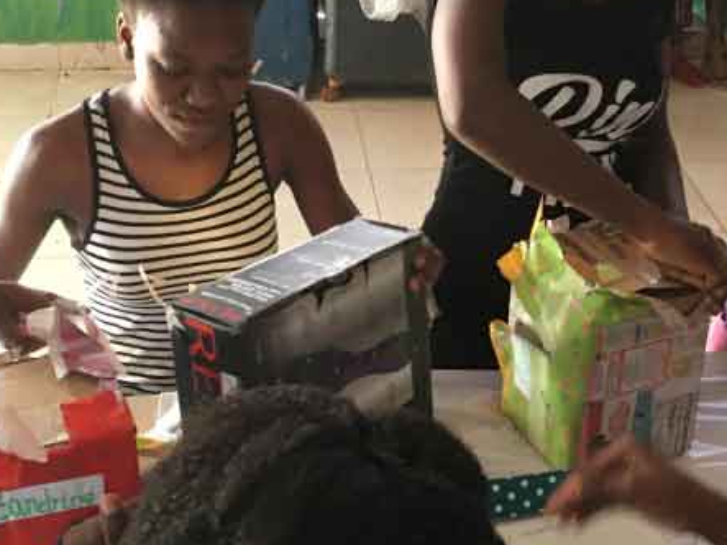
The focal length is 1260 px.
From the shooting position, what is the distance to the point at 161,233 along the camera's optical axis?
5.52 feet

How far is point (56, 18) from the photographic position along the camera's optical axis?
494 centimetres

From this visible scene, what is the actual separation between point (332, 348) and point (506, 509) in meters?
0.26

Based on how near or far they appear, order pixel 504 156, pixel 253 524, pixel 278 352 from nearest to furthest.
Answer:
pixel 253 524, pixel 278 352, pixel 504 156

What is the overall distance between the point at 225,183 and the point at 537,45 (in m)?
0.45

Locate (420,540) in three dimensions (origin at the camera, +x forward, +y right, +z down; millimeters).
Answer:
(803, 37, 170)

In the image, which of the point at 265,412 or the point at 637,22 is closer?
the point at 265,412

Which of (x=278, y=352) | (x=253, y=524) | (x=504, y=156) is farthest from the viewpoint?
(x=504, y=156)

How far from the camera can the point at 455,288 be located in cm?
183

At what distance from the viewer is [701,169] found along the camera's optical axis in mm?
4303

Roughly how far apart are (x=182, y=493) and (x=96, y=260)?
918mm

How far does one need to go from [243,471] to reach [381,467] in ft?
0.29

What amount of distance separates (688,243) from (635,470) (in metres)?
0.32

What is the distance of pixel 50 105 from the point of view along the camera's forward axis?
15.5 feet

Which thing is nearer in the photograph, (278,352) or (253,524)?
(253,524)

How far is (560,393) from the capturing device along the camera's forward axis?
53.8 inches

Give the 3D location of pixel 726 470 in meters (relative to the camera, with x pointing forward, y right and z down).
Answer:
(1.42, 0.42, 0.23)

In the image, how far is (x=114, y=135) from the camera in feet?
5.49

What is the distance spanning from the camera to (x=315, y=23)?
4863 mm

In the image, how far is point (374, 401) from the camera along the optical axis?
4.15 ft

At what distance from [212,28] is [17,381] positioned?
1.79 feet

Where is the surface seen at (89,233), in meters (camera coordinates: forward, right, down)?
(1.71, -0.36, -0.05)
